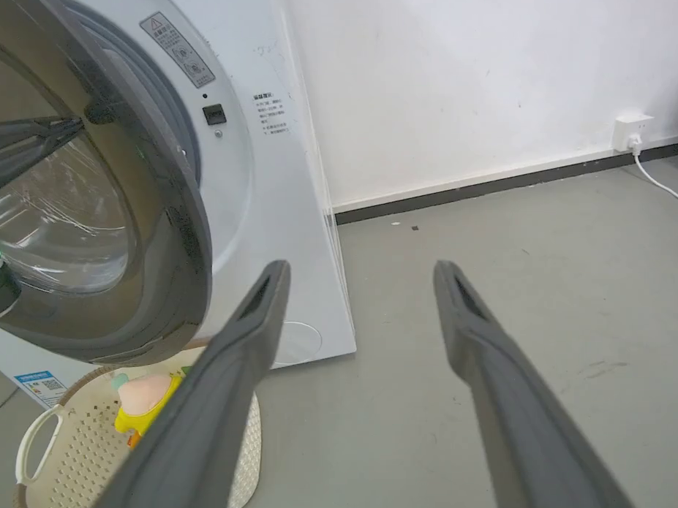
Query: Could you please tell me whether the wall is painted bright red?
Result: No, the wall is white.
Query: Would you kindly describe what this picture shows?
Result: A two-fingered grey gripper points down toward a grey floor beside a white front-loading washing machine with its round door open, with a cream basket holding a colourful toy below it and a white plug and cable by the wall.
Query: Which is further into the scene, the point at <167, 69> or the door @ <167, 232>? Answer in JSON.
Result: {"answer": "point at <167, 69>"}
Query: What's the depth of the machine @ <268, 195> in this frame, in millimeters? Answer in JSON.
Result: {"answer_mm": 479}
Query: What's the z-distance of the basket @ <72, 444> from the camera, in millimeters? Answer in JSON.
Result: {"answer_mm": 546}
